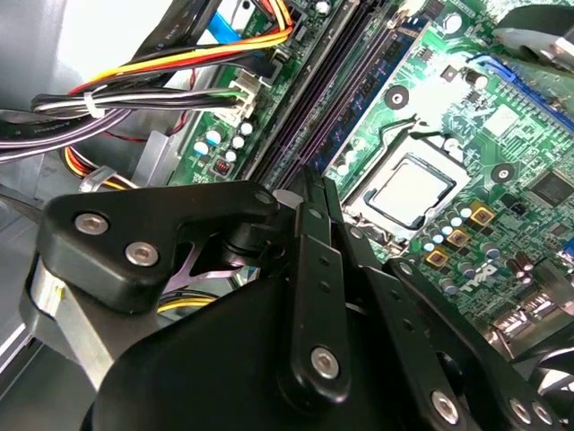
> From where the camera is, is the point at [40, 193] the more distant one compared to the point at [346, 361]?
yes
> How far from the point at [190, 157] is the point at [40, 193], in centimeters? A rough figure will do.
8 centimeters
> How far does the point at [143, 60] lie from the point of view of this shot, in centimeters? A rough figure will do.
13 centimeters
> Let me know how far beyond the point at [372, 263] the point at [190, 157] sits along the viewing direction. Give it in centimeters. A rough figure will do.
9 centimeters
